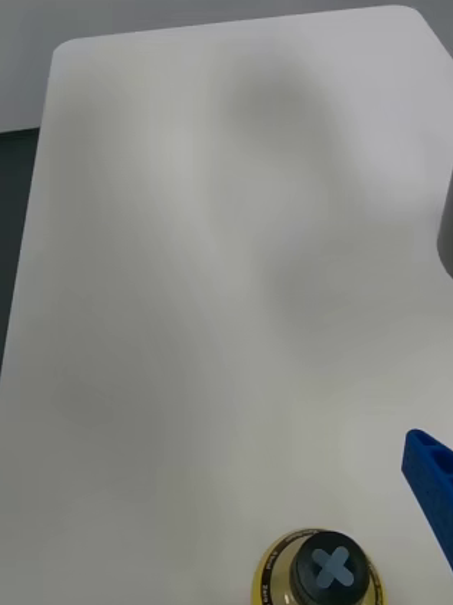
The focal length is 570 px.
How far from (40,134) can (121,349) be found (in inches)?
14.70

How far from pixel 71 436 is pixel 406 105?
0.615m

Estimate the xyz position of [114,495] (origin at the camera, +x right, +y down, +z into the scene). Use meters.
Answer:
(-0.090, 0.154, 0.452)

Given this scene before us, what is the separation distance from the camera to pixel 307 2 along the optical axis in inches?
71.54

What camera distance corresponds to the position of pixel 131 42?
90.6cm

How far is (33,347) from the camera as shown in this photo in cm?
53.6

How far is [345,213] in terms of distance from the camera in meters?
0.652

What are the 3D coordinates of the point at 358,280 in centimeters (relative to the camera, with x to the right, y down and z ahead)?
(13.6, -2.3, 59.1)

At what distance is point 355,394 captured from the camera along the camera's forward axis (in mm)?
510

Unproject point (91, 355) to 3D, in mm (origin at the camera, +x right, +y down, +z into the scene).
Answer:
(-128, 50, 532)

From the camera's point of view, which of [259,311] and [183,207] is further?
[183,207]

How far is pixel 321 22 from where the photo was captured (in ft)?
3.042

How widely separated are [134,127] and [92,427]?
440 mm

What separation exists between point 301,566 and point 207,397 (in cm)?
28.3

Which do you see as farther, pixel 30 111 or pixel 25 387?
pixel 30 111

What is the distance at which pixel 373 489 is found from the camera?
1.503 feet

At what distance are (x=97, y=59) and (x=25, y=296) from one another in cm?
47.7

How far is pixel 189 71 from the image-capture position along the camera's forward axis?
0.846 m

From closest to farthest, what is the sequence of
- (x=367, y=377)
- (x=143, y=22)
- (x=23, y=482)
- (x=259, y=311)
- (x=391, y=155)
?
1. (x=23, y=482)
2. (x=367, y=377)
3. (x=259, y=311)
4. (x=391, y=155)
5. (x=143, y=22)

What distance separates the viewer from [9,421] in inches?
19.23

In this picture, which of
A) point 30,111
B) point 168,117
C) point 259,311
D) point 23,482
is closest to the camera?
point 23,482

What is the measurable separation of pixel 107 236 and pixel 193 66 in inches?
14.75
